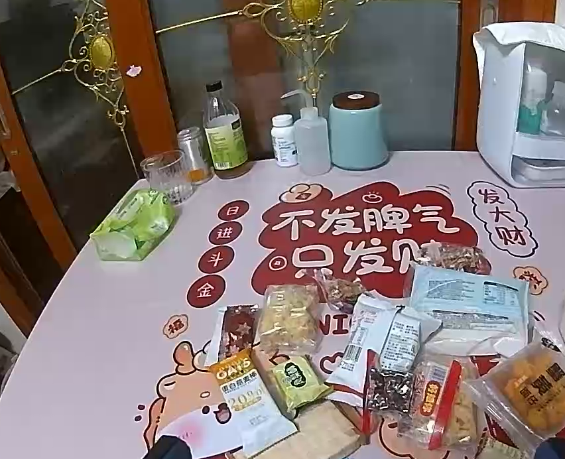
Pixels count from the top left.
Camera-to-spot at pixel (170, 353) range?
A) 72 cm
B) 47 cm
C) 111 cm
B
camera distance: the spot at pixel (497, 224) less than the spot at pixel (438, 170)?
A) Yes
B) No
A
How far away does the spot at pixel (399, 373) sit from the point where this was shot?
A) 34 cm
B) 72 cm
C) 322 cm
D) 152 cm
A
Check which of the spot at pixel (408, 399) and the spot at pixel (138, 70) is farther from the camera.
A) the spot at pixel (408, 399)
B) the spot at pixel (138, 70)
B
Say the depth of the spot at pixel (115, 119).
A) 51 cm
B) 91 cm
B
Distance between the spot at pixel (115, 119) and the spot at pixel (399, 373) please
A) 45 cm
B) 170 cm
C) 333 cm
D) 87 cm
D
